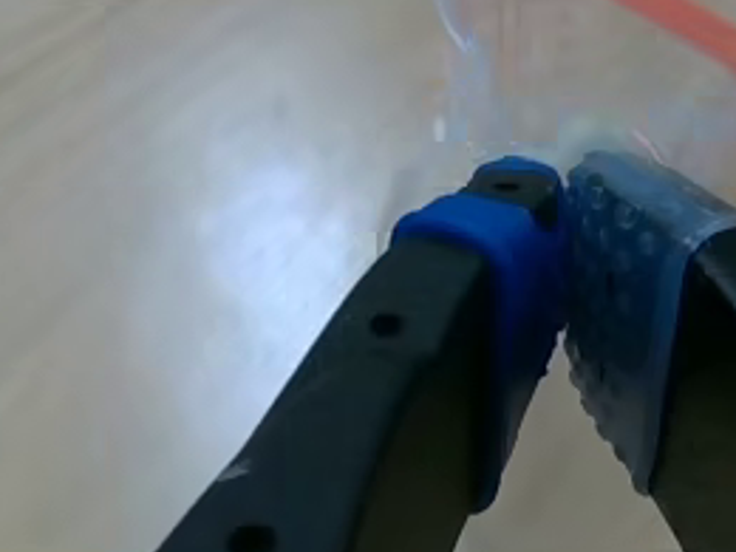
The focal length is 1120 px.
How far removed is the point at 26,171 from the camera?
0.345m

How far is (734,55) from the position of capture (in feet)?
1.207

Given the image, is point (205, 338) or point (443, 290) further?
point (205, 338)

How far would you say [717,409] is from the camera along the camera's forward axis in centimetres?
8.8

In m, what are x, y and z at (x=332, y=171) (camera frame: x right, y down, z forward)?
(-0.010, -0.032, 0.343)

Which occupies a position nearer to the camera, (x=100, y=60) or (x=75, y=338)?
(x=75, y=338)

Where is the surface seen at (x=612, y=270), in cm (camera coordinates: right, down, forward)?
(2.3, -0.1, 10.5)

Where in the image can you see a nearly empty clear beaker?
(624,15)

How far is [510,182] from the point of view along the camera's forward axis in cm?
11.1

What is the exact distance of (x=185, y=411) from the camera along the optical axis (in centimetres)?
29.8

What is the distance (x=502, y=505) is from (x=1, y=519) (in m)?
0.121

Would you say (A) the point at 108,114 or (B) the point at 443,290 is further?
(A) the point at 108,114

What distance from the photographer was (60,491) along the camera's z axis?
0.943 feet

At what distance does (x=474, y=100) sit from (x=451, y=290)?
10.82 inches

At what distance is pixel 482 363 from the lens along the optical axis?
99 millimetres

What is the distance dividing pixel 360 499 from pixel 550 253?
48 millimetres

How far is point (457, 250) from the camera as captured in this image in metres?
0.097

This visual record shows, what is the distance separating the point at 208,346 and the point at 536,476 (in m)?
0.094
